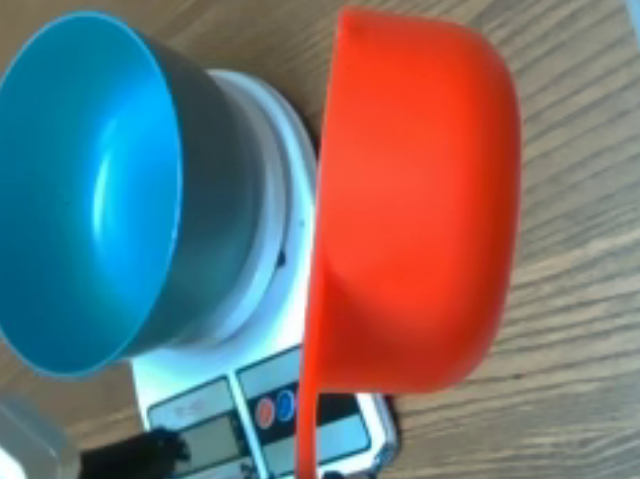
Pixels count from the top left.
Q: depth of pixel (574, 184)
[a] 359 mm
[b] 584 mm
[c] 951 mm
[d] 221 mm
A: a
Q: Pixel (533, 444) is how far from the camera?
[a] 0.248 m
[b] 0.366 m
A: b
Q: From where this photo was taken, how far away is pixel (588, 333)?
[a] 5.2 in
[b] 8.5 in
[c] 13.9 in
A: c
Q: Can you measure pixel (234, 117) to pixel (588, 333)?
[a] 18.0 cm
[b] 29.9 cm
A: a
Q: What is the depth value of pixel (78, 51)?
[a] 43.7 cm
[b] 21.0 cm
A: a
